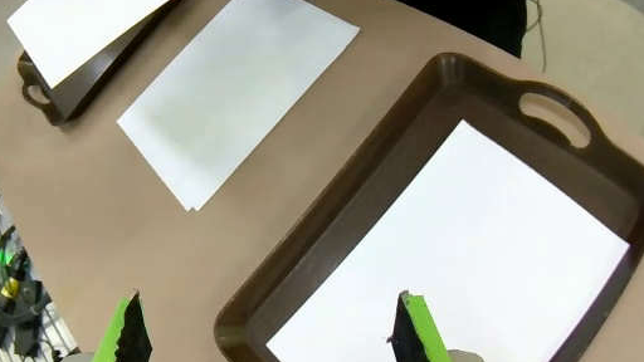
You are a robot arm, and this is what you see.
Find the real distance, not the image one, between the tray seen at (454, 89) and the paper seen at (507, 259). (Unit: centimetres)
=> 19 centimetres
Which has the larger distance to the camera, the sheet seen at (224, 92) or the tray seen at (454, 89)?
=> the sheet
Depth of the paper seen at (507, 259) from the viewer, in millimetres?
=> 365 millimetres
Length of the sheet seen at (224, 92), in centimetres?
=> 30 centimetres
